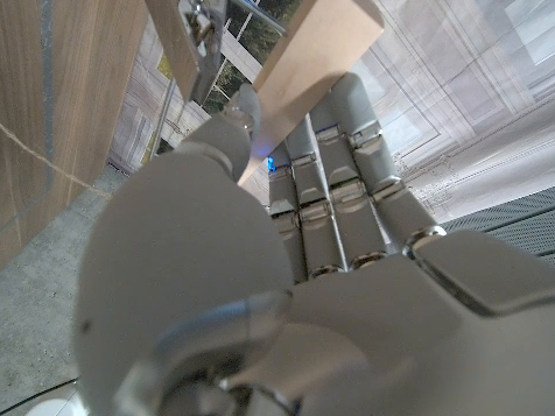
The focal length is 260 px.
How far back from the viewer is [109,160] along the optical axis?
94.8 cm

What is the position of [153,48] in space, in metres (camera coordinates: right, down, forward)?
(-0.289, -0.341, 0.609)

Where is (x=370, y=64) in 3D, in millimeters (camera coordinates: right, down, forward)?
(176, -251, 500)

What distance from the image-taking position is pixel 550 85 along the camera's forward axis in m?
0.451

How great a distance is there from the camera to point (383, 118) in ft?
1.845

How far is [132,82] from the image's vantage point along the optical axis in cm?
68.7

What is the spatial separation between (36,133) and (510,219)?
1.820 meters

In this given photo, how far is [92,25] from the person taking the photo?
0.426 metres

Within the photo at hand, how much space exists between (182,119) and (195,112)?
5.4 cm

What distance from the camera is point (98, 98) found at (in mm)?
592

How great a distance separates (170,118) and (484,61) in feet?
2.336

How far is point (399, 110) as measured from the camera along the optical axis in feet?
1.775

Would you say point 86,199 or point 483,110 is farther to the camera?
point 86,199

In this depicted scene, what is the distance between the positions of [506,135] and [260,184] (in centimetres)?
58.4

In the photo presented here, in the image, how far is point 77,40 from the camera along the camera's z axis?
0.417 m

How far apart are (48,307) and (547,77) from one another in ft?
4.045

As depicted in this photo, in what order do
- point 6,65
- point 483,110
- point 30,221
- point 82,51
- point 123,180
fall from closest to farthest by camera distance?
point 6,65 < point 82,51 < point 483,110 < point 30,221 < point 123,180

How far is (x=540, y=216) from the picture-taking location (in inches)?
48.09

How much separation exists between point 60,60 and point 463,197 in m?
0.849

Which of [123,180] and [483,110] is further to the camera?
[123,180]

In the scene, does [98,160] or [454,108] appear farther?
[98,160]

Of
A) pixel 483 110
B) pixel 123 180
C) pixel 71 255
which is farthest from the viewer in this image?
pixel 123 180

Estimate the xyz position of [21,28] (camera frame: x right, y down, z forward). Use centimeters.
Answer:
(-31.0, -19.9, 31.7)
